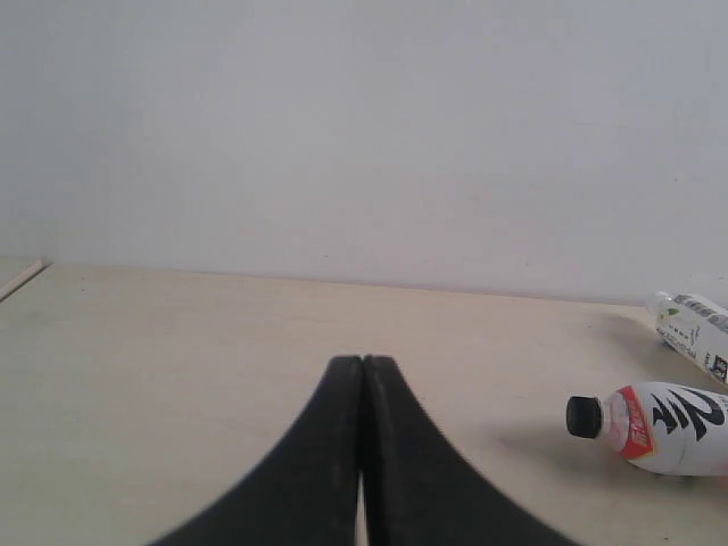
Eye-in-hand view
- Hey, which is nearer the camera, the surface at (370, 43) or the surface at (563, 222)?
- the surface at (370, 43)
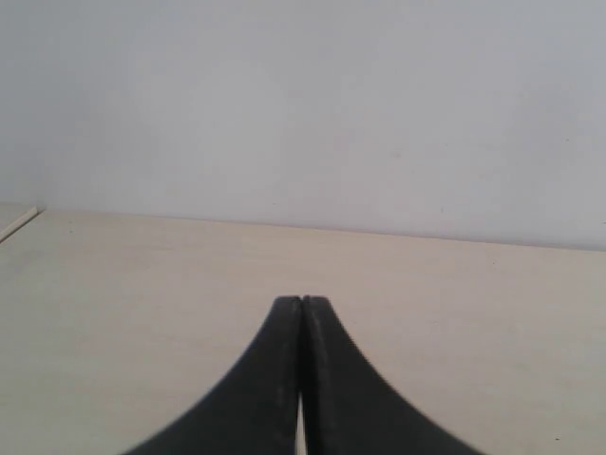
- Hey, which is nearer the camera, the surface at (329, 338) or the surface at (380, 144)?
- the surface at (329, 338)
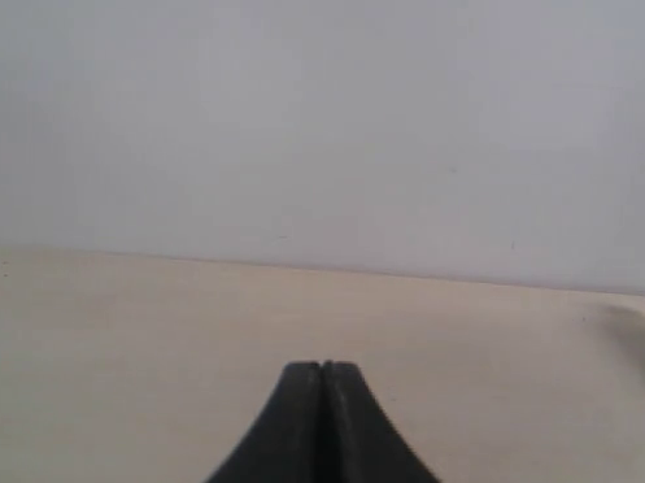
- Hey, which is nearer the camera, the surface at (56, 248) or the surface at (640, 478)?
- the surface at (640, 478)
